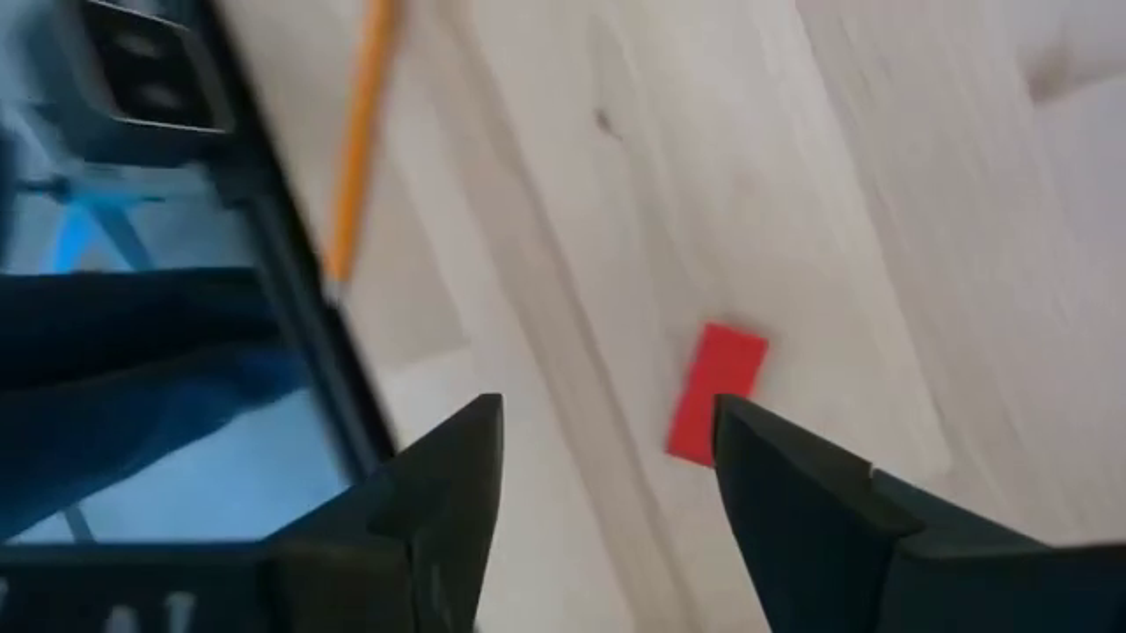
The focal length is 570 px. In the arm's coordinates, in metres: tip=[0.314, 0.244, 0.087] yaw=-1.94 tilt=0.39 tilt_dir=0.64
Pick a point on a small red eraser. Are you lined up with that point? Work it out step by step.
Small red eraser: pixel (729, 357)
Where the gripper would land: (681, 332)
Error right in the image ≈ 0.016 m
Error up in the image ≈ -0.007 m
Image right, in the arm's axes = (cos(yaw), sin(yaw)) = (cos(-1.94), sin(-1.94)) = (-0.361, -0.933)
Image up, in the arm's axes = (-sin(yaw), cos(yaw)) = (0.933, -0.361)
Move = error right * image right + error up * image up = 0.016 * (-0.361, -0.933) + (-0.007) * (0.933, -0.361) = (-0.012, -0.012) m
Target = tip + move = (0.314, 0.244) + (-0.012, -0.012) = (0.302, 0.232) m
Distance to move = sqrt((-0.012)^2 + (-0.012)^2) = 0.017 m
Lined up (within 0.02 m)? 0.017 < 0.02, so yes
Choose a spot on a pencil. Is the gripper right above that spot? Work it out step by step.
Pencil: pixel (373, 64)
Where the gripper would land: (681, 332)
Error right in the image ≈ -0.110 m
Error up in the image ≈ 0.093 m
Image right, in the arm's axes = (cos(yaw), sin(yaw)) = (cos(-1.94), sin(-1.94)) = (-0.361, -0.933)
Image up, in the arm's axes = (-sin(yaw), cos(yaw)) = (0.933, -0.361)
Move = error right * image right + error up * image up = -0.110 * (-0.361, -0.933) + 0.093 * (0.933, -0.361) = (0.126, 0.069) m
Target = tip + move = (0.314, 0.244) + (0.126, 0.069) = (0.440, 0.313) m
Distance to move = sqrt(0.126^2 + 0.069^2) = 0.144 m
Lined up (within 0.02 m)? 0.144 >= 0.02, so no
